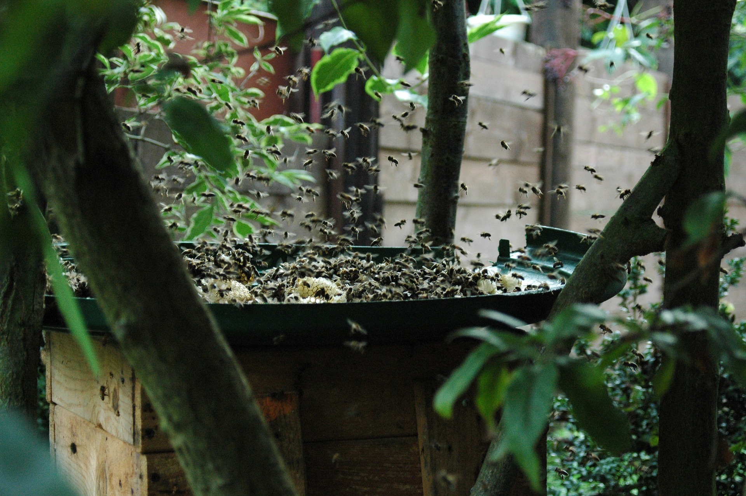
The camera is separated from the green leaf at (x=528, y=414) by 80.7 centimeters.
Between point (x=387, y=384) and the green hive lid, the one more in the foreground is the green hive lid.
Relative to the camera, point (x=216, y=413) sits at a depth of 87.8 centimeters.
